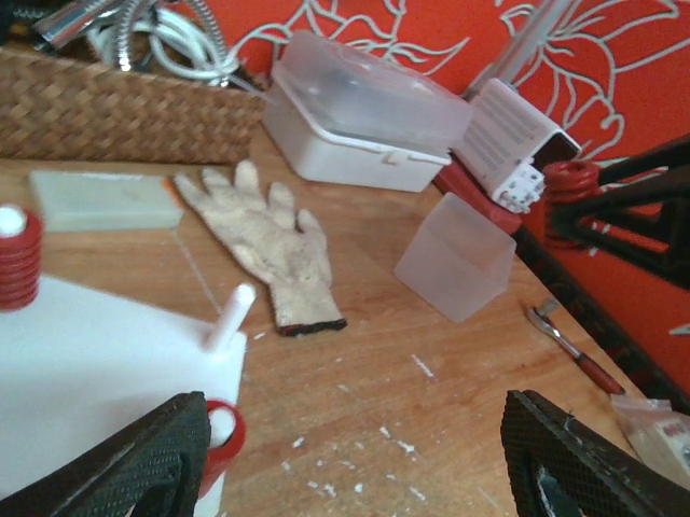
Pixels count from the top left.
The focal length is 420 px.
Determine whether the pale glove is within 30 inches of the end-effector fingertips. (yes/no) yes
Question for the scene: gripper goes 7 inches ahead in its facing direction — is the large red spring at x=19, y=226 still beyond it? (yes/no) no
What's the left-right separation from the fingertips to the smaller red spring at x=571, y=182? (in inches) right: 4.7 inches
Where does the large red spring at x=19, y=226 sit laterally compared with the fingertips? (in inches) left: 6.5 inches
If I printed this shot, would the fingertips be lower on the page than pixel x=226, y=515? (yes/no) no
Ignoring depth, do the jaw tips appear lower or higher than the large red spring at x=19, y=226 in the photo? lower
